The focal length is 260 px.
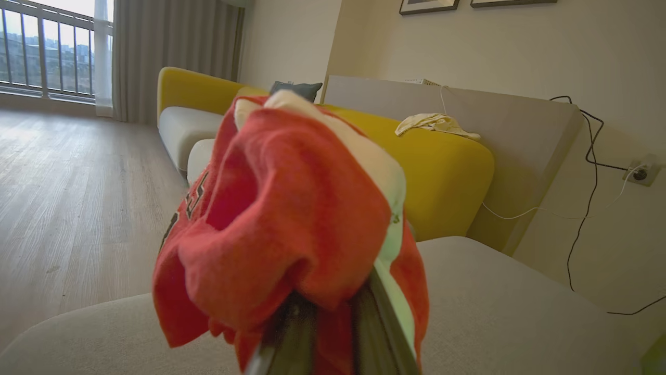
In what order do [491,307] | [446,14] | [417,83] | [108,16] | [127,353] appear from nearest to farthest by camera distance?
[127,353] < [491,307] < [417,83] < [446,14] < [108,16]

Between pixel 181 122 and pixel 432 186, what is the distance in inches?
60.14

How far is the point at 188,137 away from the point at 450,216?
4.545 feet

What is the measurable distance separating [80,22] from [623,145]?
403.2 centimetres

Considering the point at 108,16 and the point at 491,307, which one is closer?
the point at 491,307

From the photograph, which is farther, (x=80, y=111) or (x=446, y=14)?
(x=80, y=111)

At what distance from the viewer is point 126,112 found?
2673 millimetres

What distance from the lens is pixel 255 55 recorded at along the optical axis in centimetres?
286.2

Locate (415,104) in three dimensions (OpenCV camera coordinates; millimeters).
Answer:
(419, -419, 1292)

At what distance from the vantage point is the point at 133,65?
2.586m

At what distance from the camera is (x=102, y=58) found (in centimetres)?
248.9

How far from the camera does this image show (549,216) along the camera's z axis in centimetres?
105.0

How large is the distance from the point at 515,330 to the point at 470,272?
0.178 meters

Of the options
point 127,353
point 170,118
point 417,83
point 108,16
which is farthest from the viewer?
point 108,16

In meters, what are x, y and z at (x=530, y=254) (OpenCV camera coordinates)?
(0.845, 0.283, 1.078)

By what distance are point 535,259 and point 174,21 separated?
3.635 metres

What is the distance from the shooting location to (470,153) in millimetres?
898

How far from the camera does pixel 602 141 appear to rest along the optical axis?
3.146ft

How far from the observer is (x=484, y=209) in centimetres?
104.2

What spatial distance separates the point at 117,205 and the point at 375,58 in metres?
1.846

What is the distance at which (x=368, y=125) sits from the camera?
118.7cm

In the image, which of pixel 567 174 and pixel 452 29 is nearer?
pixel 567 174

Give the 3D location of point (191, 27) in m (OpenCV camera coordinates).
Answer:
(-1.543, -1.761, 2.778)
